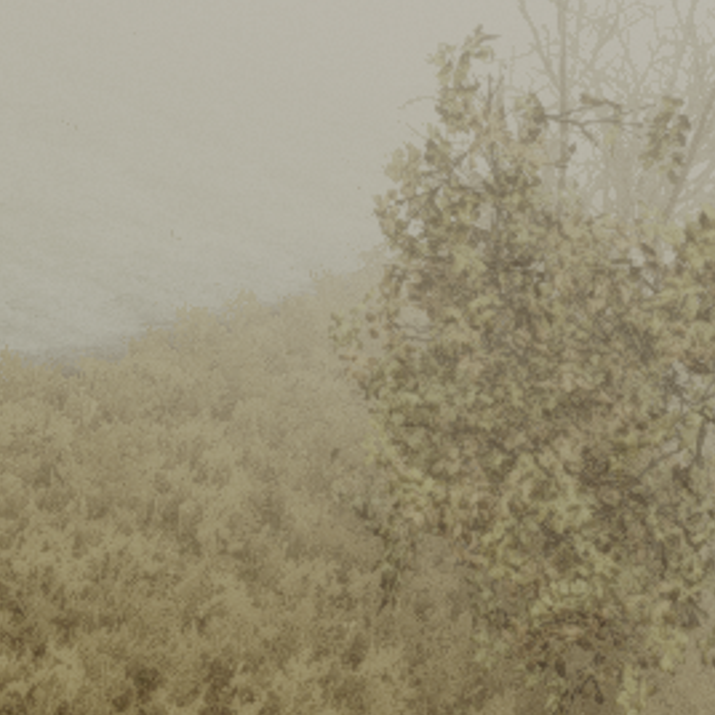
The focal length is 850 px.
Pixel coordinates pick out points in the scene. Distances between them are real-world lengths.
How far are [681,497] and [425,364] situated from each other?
8.42 ft

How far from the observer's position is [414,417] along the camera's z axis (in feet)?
27.1

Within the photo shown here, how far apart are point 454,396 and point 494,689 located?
9.52ft

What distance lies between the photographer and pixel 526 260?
6637mm

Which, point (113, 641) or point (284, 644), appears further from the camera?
point (284, 644)

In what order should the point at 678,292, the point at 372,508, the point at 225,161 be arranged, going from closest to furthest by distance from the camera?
the point at 678,292
the point at 372,508
the point at 225,161

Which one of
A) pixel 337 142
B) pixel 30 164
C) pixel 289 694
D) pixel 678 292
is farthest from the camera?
pixel 337 142

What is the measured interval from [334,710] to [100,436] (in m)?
4.06

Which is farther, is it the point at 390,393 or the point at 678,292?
the point at 390,393

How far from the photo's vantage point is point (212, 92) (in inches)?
1288

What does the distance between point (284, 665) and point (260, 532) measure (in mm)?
2333

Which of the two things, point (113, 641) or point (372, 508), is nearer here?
point (113, 641)

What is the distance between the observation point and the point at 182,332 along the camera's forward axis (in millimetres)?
12518

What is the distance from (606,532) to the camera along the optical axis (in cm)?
748

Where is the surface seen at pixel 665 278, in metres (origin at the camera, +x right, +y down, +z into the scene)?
(2.29, -0.60, 6.21)

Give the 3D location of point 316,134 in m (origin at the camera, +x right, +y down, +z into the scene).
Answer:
(-1.57, -8.50, 31.55)

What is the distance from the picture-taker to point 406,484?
7.65m

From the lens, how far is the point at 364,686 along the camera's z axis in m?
8.36

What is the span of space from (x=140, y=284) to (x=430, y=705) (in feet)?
29.2

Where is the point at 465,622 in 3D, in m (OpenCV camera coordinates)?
(1.08, 2.45, 8.95)

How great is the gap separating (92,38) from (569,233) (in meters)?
33.6

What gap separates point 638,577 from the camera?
794cm

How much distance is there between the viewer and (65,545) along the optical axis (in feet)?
26.3
